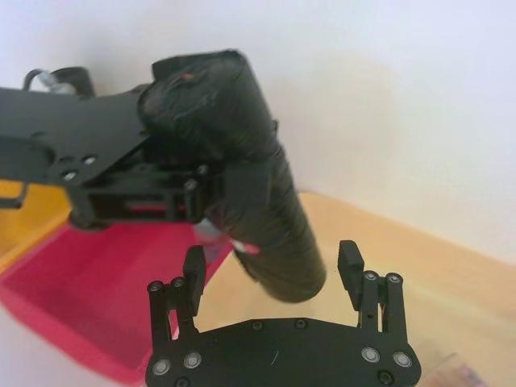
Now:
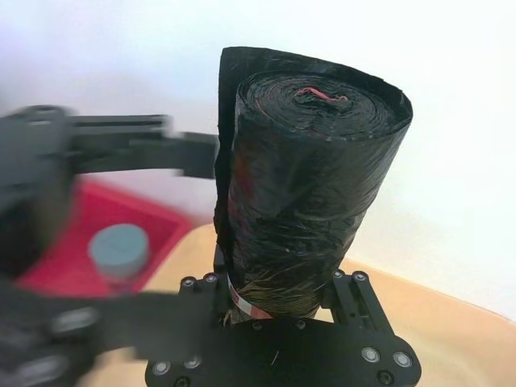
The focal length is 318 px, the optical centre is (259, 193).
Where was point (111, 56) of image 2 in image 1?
[208, 45]
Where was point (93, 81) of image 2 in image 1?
hidden
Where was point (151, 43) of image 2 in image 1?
[244, 31]
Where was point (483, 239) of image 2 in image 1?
out of view
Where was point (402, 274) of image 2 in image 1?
[481, 249]
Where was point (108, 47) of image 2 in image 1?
[206, 37]
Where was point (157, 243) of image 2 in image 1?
hidden
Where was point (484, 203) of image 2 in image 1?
out of view
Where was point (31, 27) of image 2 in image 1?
[144, 25]
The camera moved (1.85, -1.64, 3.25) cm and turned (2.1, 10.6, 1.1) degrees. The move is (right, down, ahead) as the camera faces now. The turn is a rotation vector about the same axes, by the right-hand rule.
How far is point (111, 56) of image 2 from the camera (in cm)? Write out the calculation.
Same point in image 1: (208, 45)
Lens distortion: small
With the camera's turn undone = (208, 45) rotated by (-2.1, -10.6, -1.1) degrees = (144, 54)
Disparity in x = 144 - 111 = 33 px
Pixels from centre = 144 - 259 = -115 px
Depth = (focal length * move right - pixels from centre * move ahead) / disparity = (318 * 1.85 - (-115) * 3.25) / 33 = (588.3 - (-373.75)) / 33 = 962.05 / 33 = 29.2 cm
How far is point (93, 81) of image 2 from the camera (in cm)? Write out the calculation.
Same point in image 1: hidden, so can't triangulate
Estimated depth ~ 30.9 cm
